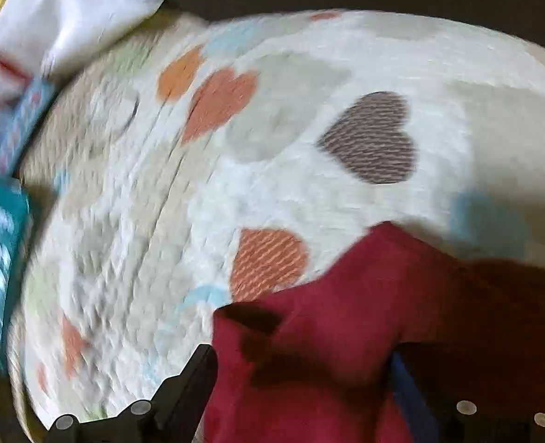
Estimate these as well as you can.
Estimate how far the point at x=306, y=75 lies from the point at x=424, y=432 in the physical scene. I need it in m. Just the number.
0.256
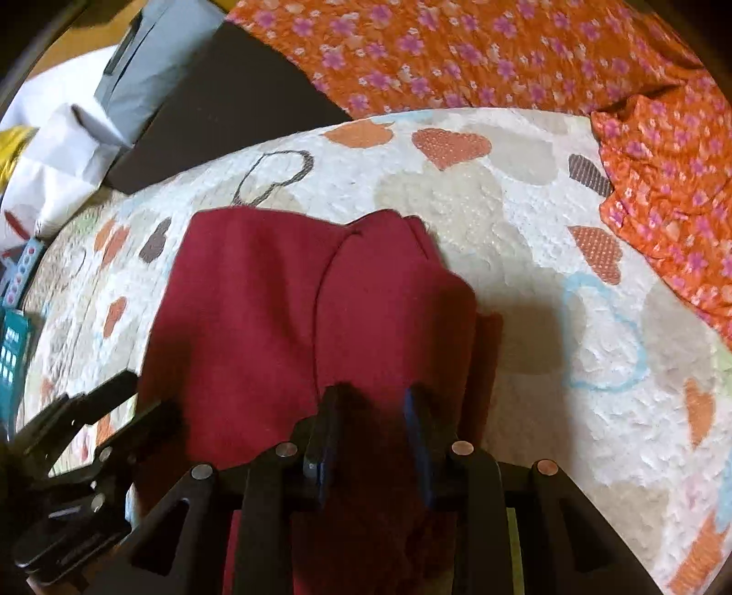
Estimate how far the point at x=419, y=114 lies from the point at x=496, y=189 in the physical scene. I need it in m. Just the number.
0.193
